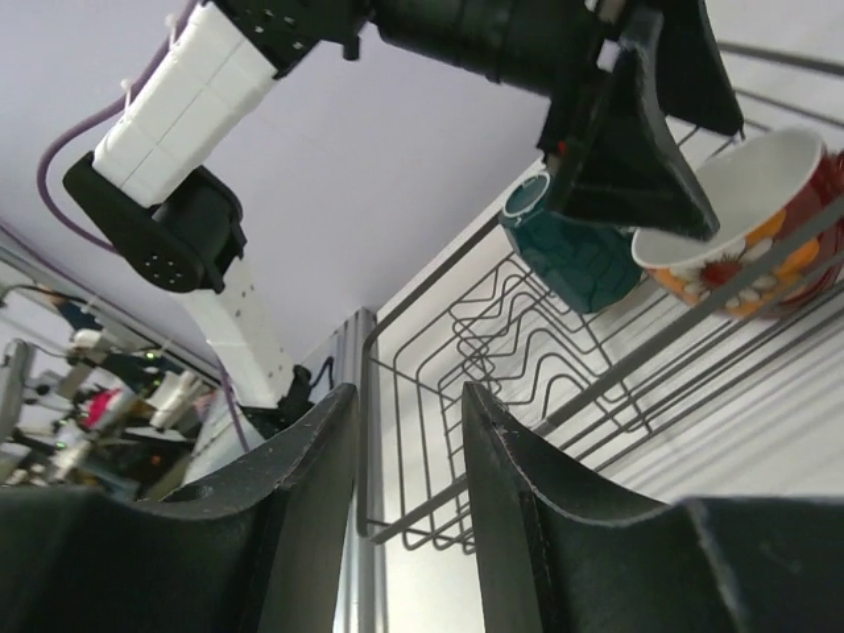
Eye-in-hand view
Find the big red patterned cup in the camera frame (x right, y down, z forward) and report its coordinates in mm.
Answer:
(216, -85, 319)
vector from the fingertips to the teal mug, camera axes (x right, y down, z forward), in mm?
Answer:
(133, -66, 259)
